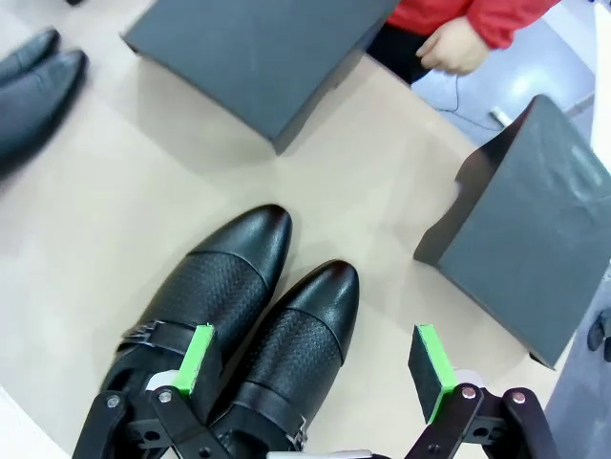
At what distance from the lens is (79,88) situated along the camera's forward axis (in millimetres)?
327

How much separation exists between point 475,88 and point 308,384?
1.855m

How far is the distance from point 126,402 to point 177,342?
0.139 meters

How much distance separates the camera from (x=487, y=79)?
63.90 inches

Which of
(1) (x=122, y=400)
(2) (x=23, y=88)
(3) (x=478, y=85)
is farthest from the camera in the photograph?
(3) (x=478, y=85)

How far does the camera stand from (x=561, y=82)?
1.800 metres

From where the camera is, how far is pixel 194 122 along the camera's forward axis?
0.343 m

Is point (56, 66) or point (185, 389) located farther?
point (56, 66)

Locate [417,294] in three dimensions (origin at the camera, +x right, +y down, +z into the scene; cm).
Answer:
(11.7, 6.1, 34.8)

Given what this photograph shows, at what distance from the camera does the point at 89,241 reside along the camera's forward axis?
0.301m

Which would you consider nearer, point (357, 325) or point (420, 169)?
point (357, 325)

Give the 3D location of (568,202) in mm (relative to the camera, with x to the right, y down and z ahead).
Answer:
(284, -37, 297)

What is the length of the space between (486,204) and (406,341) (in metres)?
0.159

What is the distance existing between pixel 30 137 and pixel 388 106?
418 mm

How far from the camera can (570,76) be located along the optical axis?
1.851 meters

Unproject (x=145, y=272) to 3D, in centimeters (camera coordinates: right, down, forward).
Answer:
(-15.5, 3.4, 30.7)

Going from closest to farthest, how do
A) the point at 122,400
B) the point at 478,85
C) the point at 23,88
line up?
the point at 122,400 → the point at 23,88 → the point at 478,85

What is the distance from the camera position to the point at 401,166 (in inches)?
14.70

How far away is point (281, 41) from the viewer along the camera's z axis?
287mm

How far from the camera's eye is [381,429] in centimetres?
31.4

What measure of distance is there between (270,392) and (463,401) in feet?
0.551

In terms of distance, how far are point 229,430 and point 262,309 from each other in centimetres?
10.6

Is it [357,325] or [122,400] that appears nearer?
[122,400]
